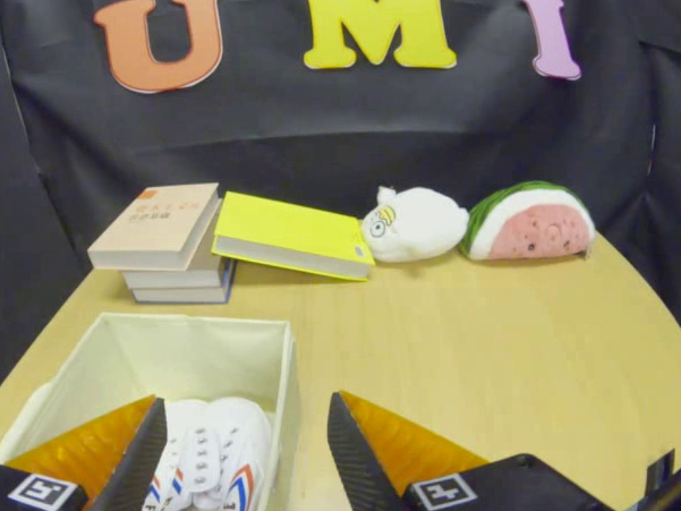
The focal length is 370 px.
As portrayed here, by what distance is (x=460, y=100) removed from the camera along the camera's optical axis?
0.775 meters

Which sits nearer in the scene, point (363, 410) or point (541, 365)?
point (363, 410)

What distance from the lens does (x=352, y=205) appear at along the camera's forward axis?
2.949ft

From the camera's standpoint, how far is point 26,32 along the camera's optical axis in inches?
18.72

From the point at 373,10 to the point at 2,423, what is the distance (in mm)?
1111

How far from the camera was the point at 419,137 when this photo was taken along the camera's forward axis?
2.697ft

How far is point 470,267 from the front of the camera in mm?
633

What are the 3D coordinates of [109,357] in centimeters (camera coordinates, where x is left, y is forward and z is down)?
(22.1, 29.4, 11.9)

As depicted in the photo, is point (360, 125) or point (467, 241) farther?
point (360, 125)

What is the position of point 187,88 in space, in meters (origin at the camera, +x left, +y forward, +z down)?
(0.325, 0.695, -0.440)

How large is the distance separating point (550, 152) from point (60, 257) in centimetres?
143.2

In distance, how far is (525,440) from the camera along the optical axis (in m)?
0.327

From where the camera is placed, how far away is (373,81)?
73.9 cm

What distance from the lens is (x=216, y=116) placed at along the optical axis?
2.432 feet

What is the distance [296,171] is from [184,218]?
0.369 meters

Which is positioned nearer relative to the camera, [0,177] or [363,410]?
[363,410]

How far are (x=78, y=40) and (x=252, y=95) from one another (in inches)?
19.17

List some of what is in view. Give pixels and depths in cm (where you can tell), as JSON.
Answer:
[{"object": "wooden bench", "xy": [490, 367], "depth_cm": 43.4}, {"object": "white shoe", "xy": [206, 503]}, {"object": "watermelon-slice plush", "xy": [531, 223], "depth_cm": 60.1}, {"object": "white plush toy", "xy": [416, 223], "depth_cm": 61.7}, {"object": "yellow book", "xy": [297, 237], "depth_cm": 58.3}]
